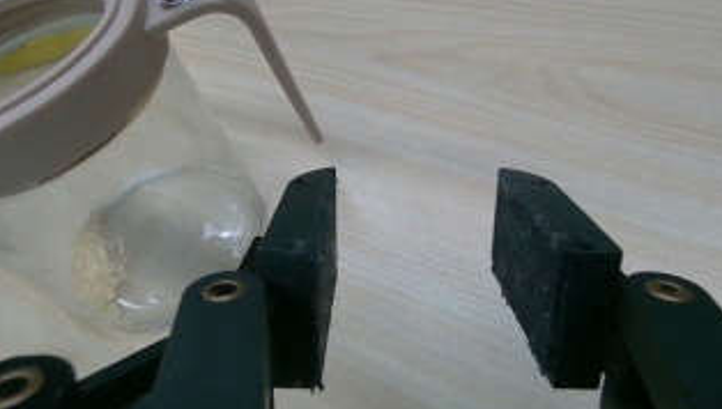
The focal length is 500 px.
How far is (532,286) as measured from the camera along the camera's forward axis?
0.08 meters

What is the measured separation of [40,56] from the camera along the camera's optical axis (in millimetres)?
160

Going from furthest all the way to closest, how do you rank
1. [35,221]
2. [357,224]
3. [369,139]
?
[369,139] → [357,224] → [35,221]

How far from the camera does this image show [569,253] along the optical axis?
7.2cm

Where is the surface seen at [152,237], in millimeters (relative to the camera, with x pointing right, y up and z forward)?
(-63, -10, 153)

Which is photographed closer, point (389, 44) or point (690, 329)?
point (690, 329)

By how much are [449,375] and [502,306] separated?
27 mm

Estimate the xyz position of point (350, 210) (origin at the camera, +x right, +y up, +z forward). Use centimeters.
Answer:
(-0.4, -0.2, 19.1)

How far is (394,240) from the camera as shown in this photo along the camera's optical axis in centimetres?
17.9

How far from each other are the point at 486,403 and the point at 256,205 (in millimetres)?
107

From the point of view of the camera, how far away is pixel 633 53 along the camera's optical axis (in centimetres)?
20.8

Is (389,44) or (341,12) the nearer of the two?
(389,44)

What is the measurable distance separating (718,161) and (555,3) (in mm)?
114

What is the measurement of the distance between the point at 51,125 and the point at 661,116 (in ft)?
0.65

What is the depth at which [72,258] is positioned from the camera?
0.14m

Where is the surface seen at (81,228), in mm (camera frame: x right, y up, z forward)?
(-74, -6, 135)

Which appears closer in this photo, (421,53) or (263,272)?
(263,272)

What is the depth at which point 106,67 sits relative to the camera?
115mm

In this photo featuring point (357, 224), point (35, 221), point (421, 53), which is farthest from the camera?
point (421, 53)

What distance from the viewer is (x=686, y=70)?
19.7 cm

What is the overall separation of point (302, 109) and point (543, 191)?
0.10 m

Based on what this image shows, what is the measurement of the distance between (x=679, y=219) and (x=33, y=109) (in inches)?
7.26

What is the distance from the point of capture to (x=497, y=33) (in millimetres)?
234
